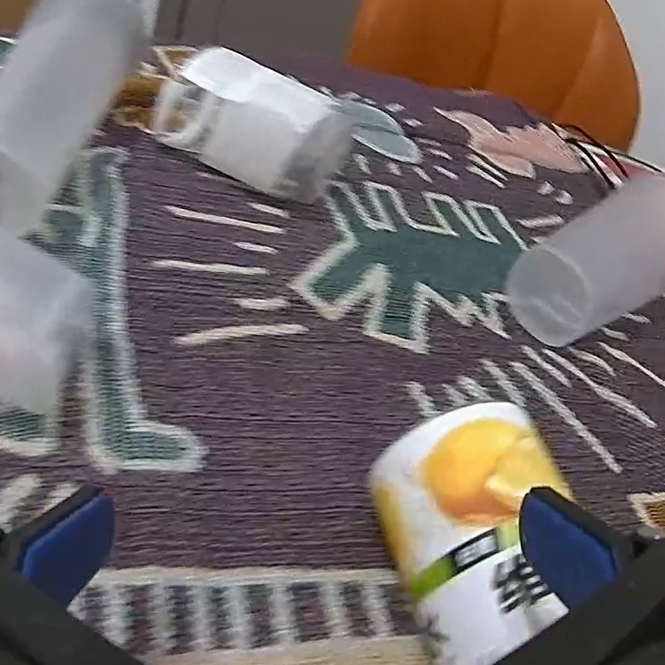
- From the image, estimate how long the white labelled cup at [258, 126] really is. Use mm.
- In the real world, the longest dimension of the white labelled cup at [258, 126] is about 111 mm.
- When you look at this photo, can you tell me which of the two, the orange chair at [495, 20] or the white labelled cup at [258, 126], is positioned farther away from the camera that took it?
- Ranking the orange chair at [495, 20] and the white labelled cup at [258, 126] by depth, the farther comes out as the orange chair.
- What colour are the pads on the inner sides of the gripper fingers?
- The gripper pads are blue.
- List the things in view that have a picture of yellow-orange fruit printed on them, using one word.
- Container
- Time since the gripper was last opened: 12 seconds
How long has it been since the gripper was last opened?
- It has been 12 seconds since the gripper was last opened.
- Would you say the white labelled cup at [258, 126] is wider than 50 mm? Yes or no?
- yes
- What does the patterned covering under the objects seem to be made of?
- Woven fabric
